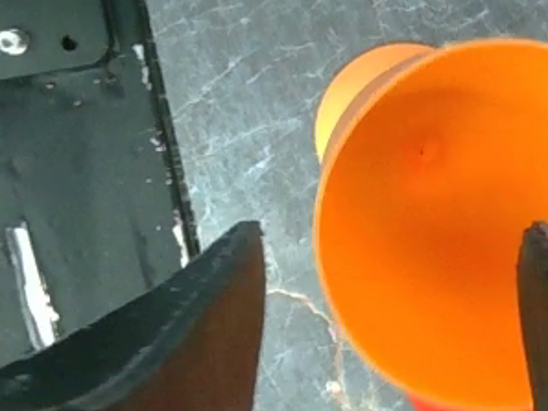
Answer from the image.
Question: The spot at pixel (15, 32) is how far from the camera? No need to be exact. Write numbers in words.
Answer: Twelve inches

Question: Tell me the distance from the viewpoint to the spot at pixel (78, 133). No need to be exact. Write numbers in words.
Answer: Thirteen inches

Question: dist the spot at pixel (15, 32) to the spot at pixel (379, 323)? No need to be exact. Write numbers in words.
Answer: Eight inches

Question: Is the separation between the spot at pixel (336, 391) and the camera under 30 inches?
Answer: Yes

